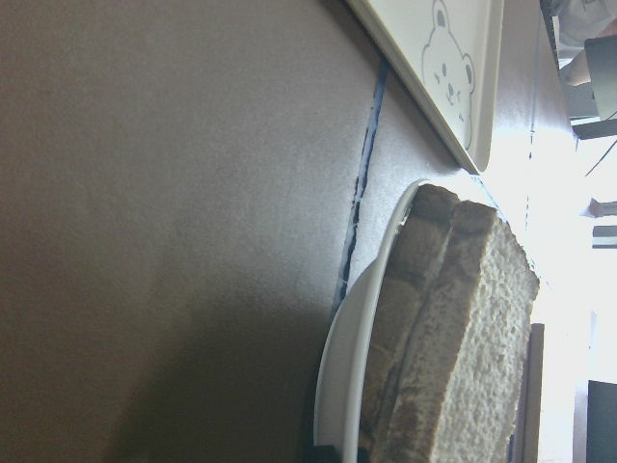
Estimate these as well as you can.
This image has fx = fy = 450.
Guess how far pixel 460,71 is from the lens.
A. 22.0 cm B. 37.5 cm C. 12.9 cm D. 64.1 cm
B.
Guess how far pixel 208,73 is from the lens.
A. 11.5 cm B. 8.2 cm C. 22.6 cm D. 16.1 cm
D.
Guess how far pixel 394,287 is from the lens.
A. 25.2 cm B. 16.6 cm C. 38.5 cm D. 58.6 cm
B.
